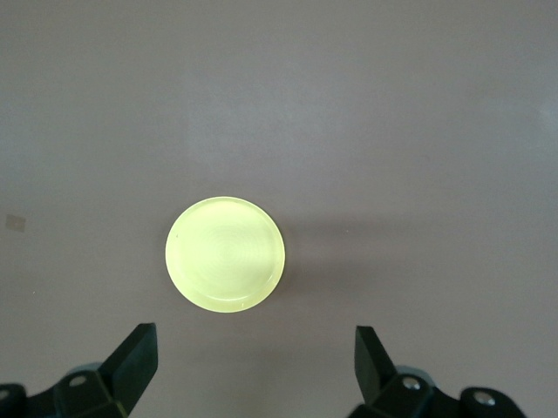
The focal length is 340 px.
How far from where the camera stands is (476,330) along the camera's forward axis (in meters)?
0.559

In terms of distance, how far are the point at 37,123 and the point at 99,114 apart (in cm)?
9.7

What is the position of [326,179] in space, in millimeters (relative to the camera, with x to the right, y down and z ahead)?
(70, -48, 526)

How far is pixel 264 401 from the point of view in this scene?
573mm

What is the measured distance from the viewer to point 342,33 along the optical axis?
49.8 cm

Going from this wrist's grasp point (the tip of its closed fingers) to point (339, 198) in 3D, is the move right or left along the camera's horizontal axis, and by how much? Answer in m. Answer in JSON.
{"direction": "right", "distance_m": 0.102}

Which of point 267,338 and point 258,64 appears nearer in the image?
point 258,64

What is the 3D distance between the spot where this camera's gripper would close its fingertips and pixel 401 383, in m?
0.077

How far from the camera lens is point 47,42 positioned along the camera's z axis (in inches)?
19.56

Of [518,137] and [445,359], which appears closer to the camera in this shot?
[518,137]

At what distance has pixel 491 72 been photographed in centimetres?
50.7

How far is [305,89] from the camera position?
50.8 centimetres

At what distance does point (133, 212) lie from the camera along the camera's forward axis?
1.740 ft

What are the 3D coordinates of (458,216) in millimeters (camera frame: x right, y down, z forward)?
(282, 10, 535)

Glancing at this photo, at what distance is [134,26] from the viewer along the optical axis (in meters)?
0.495

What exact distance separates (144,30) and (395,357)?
2.136ft

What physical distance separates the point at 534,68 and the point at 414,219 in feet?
0.947

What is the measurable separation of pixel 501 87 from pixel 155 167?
1.788 ft

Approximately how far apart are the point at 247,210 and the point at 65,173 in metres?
0.288

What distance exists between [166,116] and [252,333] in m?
0.373

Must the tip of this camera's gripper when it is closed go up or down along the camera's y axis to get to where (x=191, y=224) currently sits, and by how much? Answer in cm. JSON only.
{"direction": "up", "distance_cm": 3.8}

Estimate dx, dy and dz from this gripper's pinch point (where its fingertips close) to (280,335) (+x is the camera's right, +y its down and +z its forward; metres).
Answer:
(0.009, 0.148, 0.395)

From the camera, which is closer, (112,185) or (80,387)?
(80,387)

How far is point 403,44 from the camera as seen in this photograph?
50.1cm

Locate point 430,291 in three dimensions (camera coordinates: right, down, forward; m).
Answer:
(0.244, 0.133, 0.550)
